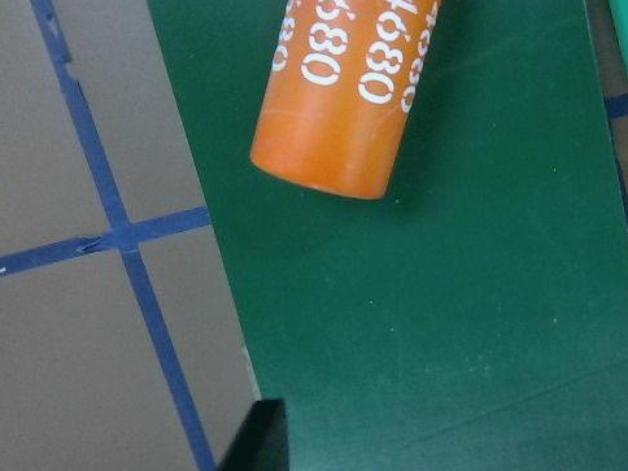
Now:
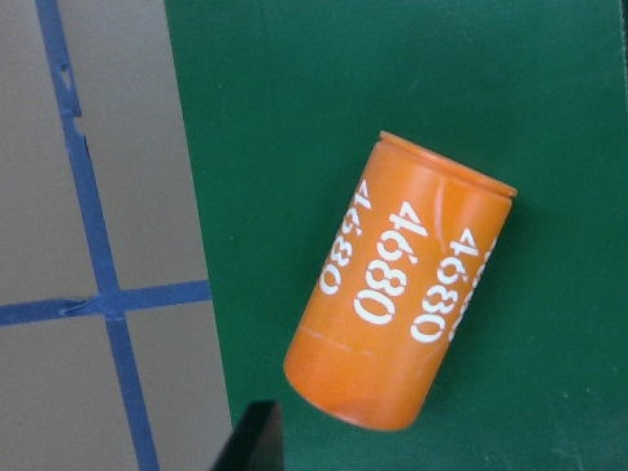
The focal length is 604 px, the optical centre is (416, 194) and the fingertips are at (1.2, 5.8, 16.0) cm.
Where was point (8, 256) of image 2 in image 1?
[23, 204]
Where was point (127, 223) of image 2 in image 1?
[128, 159]
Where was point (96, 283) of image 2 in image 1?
[107, 219]
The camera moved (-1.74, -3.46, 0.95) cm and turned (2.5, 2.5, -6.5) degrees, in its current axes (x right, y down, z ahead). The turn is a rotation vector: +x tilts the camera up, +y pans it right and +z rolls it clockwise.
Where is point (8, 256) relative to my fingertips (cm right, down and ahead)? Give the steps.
Same point in image 1: (23, 204)
Lens distortion: small
Without the rotation = (23, 204) rotated by (-2.5, -2.5, 6.5) degrees = (-16, 184)
Parallax in y = 184 - 256 = -72 px
Pixels from centre = 184 - 194 = -10 px
Depth = (focal length · move down - pixels from centre · move ahead) / parallax = (604 · (-3.46) - (-10) · 0.95) / (-72) = (-2089.84 - (-9.5)) / (-72) = -2080.34 / (-72) = 28.9 cm
Right of the camera = (x - centre x) · depth / focal length = (8 - 416) · 28.9 / 604 = -19.5 cm
Down from the camera = (y - centre y) · depth / focal length = (256 - 194) · 28.9 / 604 = 3.0 cm
Offset = (right, down, depth) - fingertips = (-19.5, 3.0, 28.9) - (1.2, 5.8, 16.0) = (-20.7, -2.8, 12.9) cm
Between the fingers? no
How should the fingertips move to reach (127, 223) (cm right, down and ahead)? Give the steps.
Same point in image 1: (128, 159)
Lens distortion: small
Without the rotation = (128, 159) rotated by (-2.5, -2.5, 6.5) degrees = (100, 150)
Parallax in y = 150 - 223 = -73 px
Pixels from centre = 150 - 194 = -44 px
Depth = (focal length · move down - pixels from centre · move ahead) / parallax = (604 · (-3.46) - (-44) · 0.95) / (-73) = (-2089.84 - (-41.8)) / (-73) = -2048.04 / (-73) = 28.1 cm
Right of the camera = (x - centre x) · depth / focal length = (127 - 416) · 28.1 / 604 = -13.4 cm
Down from the camera = (y - centre y) · depth / focal length = (223 - 194) · 28.1 / 604 = 1.3 cm
Offset = (right, down, depth) - fingertips = (-13.4, 1.3, 28.1) - (1.2, 5.8, 16.0) = (-14.6, -4.5, 12.1) cm
Between the fingers? no
